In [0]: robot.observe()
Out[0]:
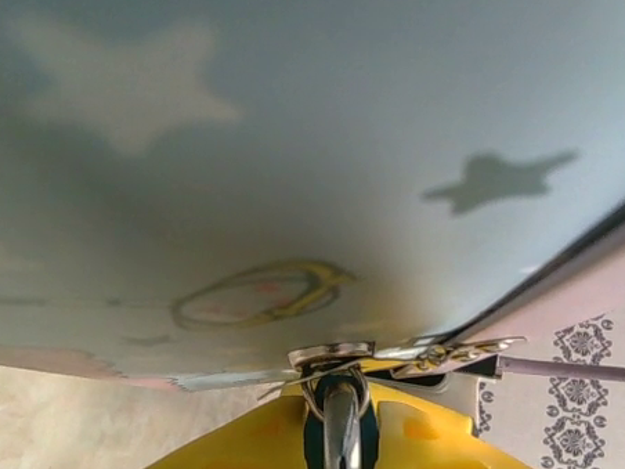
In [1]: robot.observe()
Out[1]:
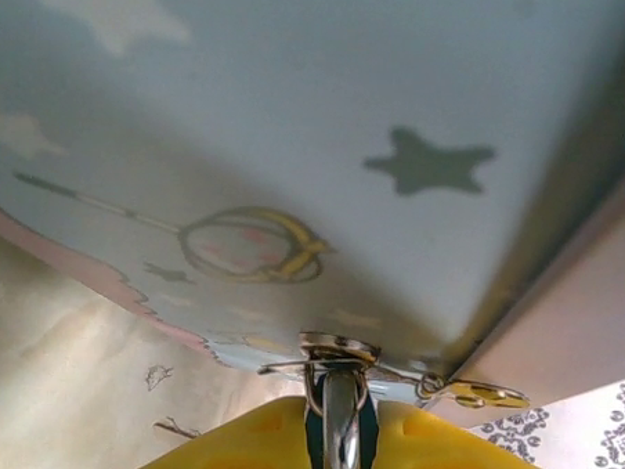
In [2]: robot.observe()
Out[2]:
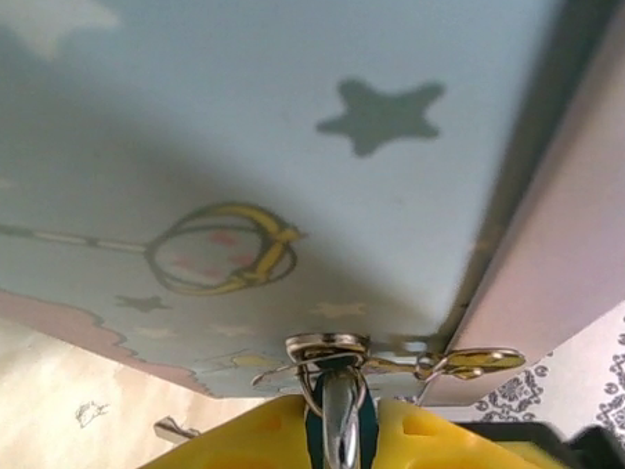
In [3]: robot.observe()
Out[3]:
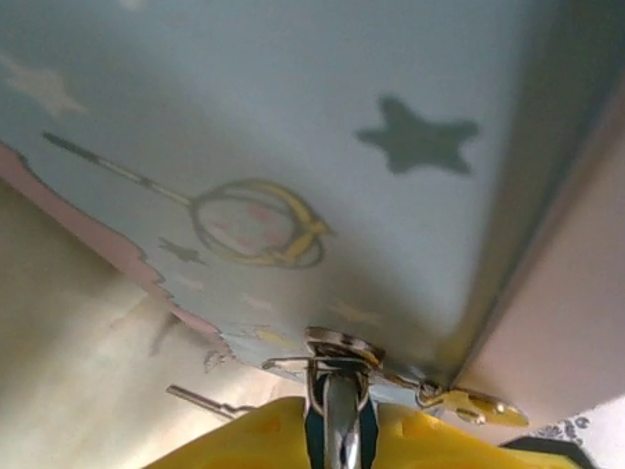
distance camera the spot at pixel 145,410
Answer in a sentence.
From the viewpoint of this photo, the spot at pixel 145,410 is 13.5 centimeters away.
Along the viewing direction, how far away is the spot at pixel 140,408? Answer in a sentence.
From the lens, the spot at pixel 140,408 is about 13.2 centimeters away.
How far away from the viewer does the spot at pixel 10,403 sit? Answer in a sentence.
The range from the camera to the spot at pixel 10,403 is 9.2 centimeters.
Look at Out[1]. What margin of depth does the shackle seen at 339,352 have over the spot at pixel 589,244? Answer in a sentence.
The front-to-back separation from the spot at pixel 589,244 back to the shackle seen at 339,352 is 3.7 centimeters.
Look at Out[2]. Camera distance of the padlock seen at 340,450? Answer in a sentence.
The camera sees the padlock seen at 340,450 at a depth of 6.8 centimeters.
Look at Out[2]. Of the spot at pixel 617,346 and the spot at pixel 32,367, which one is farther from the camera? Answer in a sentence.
Out of the spot at pixel 32,367 and the spot at pixel 617,346, the one further from the camera is the spot at pixel 617,346.
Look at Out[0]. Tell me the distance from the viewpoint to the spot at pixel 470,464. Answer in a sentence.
The camera sees the spot at pixel 470,464 at a depth of 6.9 centimeters.
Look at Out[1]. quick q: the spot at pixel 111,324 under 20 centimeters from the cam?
yep
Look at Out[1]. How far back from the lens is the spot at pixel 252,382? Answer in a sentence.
The distance between the lens and the spot at pixel 252,382 is 24.0 centimeters.
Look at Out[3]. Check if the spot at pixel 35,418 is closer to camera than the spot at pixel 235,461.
nope
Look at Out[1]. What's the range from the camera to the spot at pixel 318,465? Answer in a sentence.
The distance between the lens and the spot at pixel 318,465 is 7.1 centimeters.
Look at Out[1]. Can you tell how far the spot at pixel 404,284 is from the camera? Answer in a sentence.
The spot at pixel 404,284 appears at a camera distance of 6.1 centimeters.
